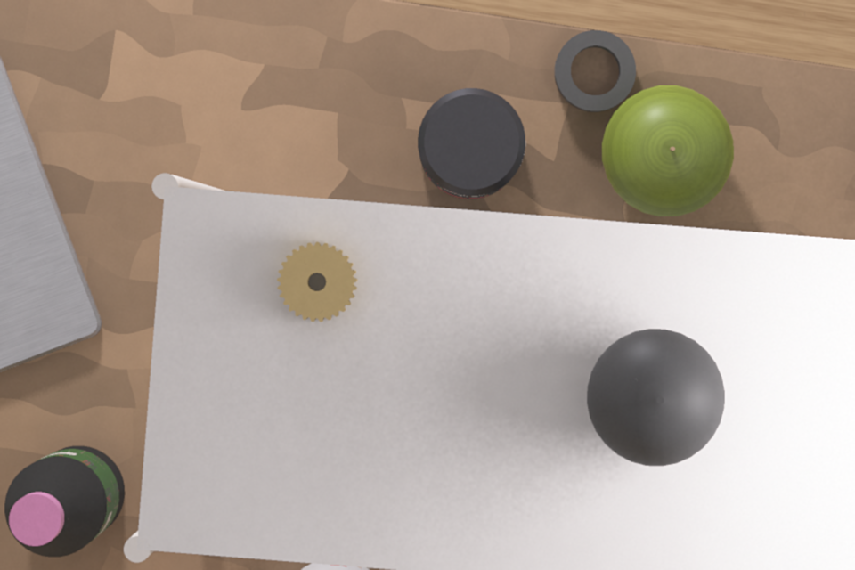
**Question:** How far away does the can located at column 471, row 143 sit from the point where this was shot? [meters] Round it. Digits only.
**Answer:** 2.0

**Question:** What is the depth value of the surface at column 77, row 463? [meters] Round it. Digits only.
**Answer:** 2.0

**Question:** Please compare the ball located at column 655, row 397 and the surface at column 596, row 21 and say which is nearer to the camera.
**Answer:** ball located at column 655, row 397

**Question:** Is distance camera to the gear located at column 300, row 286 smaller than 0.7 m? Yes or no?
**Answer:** no

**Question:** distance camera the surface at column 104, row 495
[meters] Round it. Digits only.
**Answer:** 2.0

